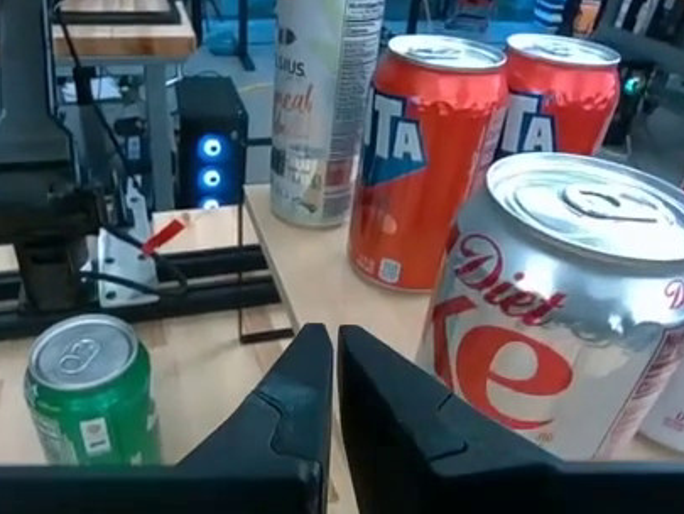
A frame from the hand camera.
- camera depth of point <559, 49>: 285 millimeters
- camera distance point <652, 119> minus point <65, 202>: 3176 millimeters
- point <102, 246> to point <671, 345> depth separation: 379 millimeters
